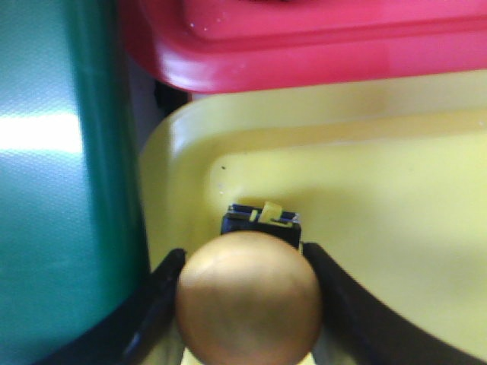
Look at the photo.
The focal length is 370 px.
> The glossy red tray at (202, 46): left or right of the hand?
left
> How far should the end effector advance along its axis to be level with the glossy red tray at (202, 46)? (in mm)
60mm
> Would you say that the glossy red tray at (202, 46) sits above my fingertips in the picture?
yes
